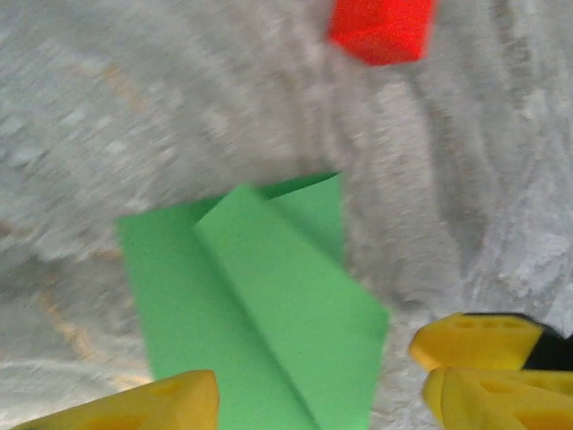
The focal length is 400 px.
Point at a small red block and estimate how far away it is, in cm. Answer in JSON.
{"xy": [385, 32], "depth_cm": 14.5}
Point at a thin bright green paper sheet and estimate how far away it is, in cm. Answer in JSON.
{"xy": [294, 362], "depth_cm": 16.5}
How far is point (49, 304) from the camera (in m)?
0.114
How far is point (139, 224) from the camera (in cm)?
12.6
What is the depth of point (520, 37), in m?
0.277
